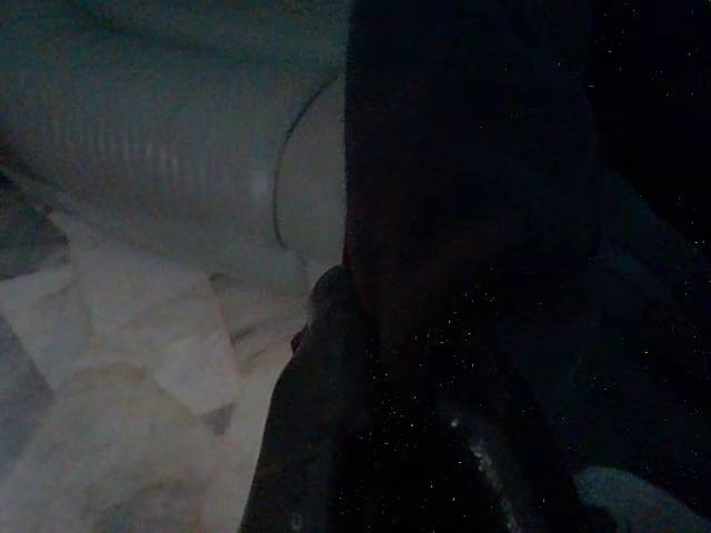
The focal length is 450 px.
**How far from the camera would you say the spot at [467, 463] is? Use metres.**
0.055 metres.

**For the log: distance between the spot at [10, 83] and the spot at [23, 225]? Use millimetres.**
498 millimetres.

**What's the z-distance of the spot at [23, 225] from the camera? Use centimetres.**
93.4 centimetres.

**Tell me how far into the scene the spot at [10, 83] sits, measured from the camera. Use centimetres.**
54.3 centimetres.

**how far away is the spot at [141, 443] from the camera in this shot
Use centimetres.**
69.0 centimetres.

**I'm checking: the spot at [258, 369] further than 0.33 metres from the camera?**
Yes.

